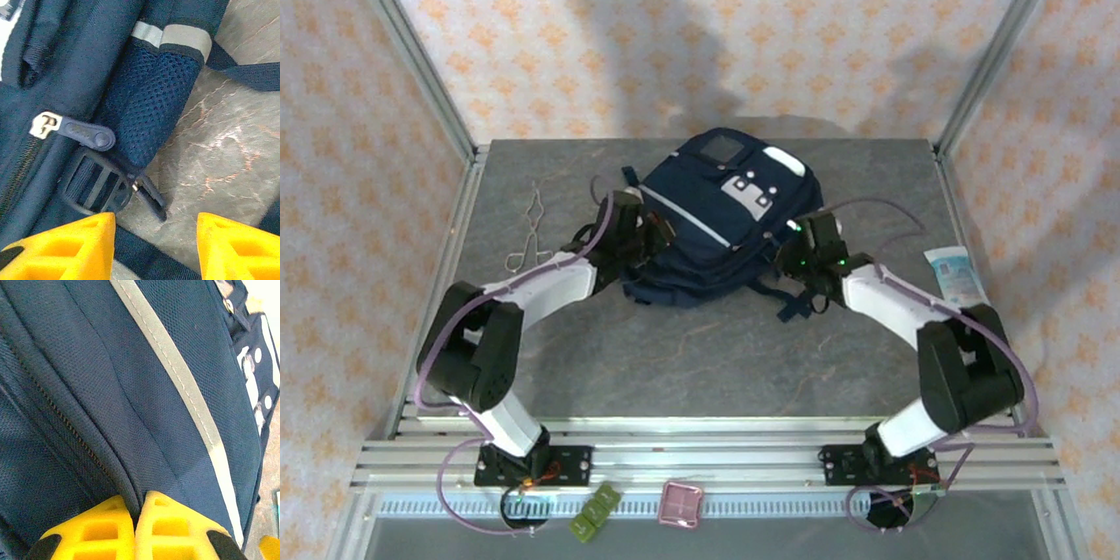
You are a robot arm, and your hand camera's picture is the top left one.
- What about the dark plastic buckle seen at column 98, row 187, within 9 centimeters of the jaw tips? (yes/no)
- yes
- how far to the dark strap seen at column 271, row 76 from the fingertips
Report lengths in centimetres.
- 12.2 centimeters
